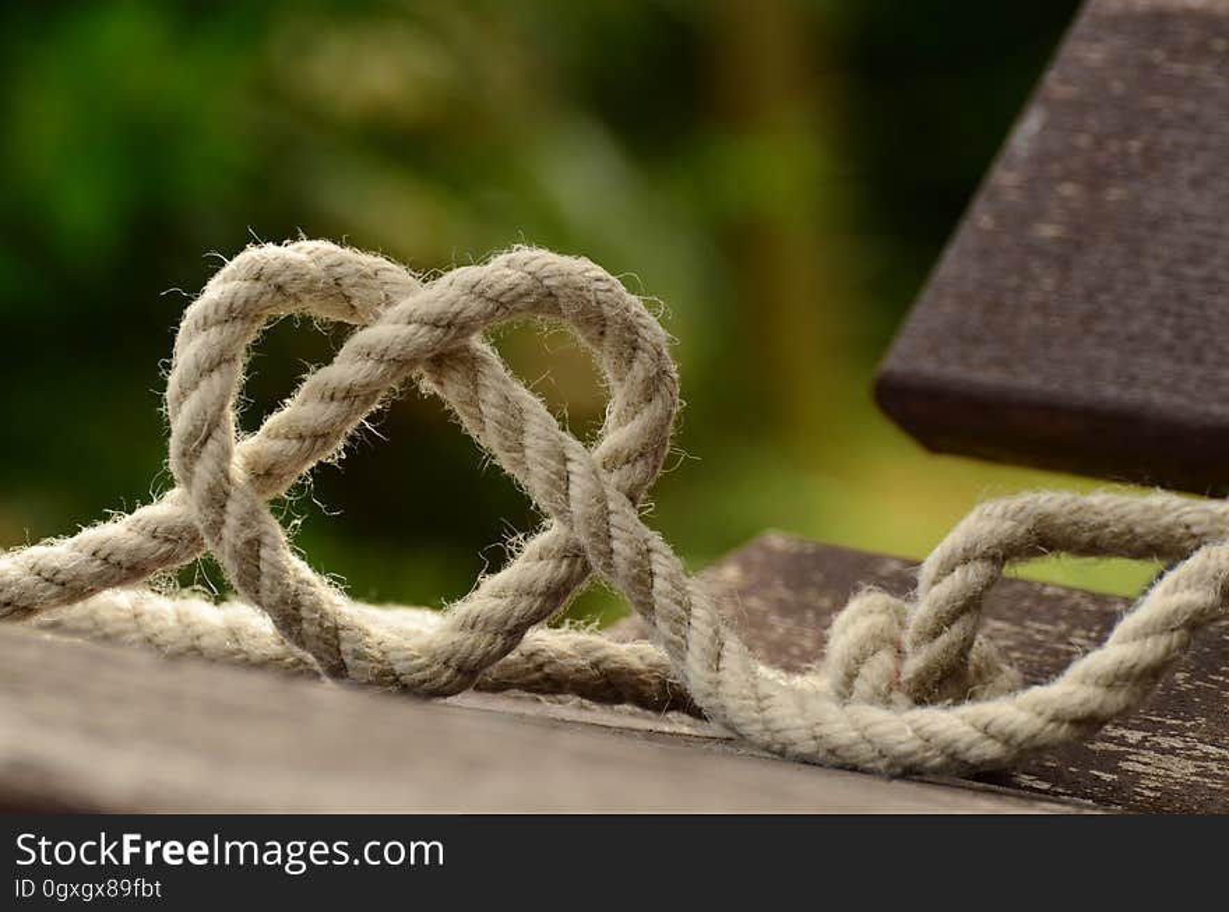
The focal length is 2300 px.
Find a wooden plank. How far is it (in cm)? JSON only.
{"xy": [1036, 643], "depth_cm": 46.9}
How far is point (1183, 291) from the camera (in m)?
0.495
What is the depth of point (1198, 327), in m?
0.488
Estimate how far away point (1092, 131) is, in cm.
53.3
